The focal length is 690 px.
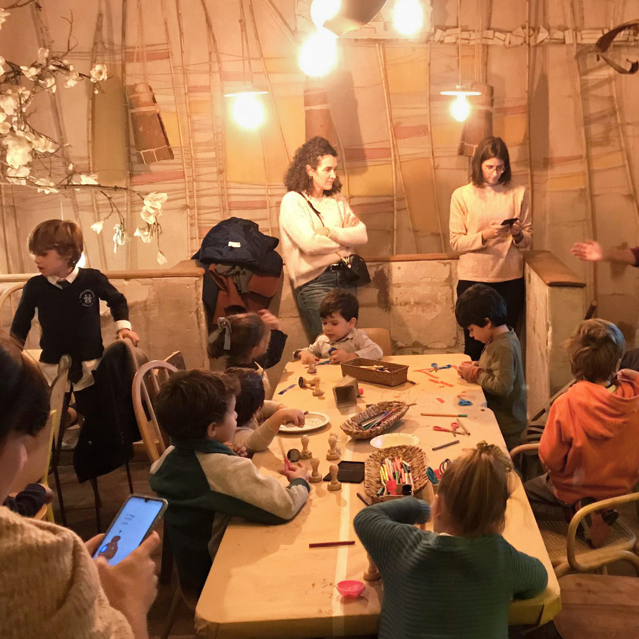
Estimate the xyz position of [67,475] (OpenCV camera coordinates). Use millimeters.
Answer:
(-1516, 938, 4164)

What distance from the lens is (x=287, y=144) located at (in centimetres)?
563

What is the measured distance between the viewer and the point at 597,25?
537cm

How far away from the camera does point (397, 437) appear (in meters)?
2.29

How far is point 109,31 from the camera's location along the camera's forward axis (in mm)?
5547

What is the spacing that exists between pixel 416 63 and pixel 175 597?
4582 millimetres

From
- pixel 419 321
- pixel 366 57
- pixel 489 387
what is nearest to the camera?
pixel 489 387

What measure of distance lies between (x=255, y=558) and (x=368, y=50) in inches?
187

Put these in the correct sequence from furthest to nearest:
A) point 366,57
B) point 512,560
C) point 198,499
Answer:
1. point 366,57
2. point 198,499
3. point 512,560

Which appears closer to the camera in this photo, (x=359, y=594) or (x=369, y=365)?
(x=359, y=594)

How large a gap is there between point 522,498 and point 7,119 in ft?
11.9

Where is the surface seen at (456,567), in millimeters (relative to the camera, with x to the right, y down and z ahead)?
(287, 521, 1454)

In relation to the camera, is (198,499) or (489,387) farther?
(489,387)

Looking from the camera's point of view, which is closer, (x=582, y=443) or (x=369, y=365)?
(x=582, y=443)

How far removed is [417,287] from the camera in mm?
4586

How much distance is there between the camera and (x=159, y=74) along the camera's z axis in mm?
5605

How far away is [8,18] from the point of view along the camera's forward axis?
5574 millimetres

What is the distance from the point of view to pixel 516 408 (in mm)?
2984

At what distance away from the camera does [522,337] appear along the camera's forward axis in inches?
177

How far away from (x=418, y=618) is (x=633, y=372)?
1366 mm

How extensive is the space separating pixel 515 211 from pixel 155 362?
2572mm

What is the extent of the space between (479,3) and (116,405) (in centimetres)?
431

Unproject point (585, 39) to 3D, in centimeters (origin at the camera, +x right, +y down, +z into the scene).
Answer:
(207, -218, 539)
